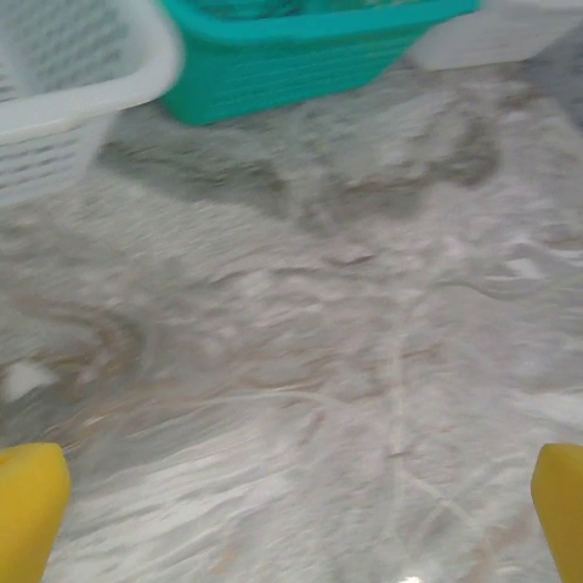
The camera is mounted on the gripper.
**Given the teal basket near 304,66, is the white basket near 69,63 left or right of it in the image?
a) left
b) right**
a

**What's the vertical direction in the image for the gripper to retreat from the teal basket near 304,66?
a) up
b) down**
b

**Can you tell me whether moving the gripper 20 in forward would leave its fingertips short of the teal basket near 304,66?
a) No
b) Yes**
a

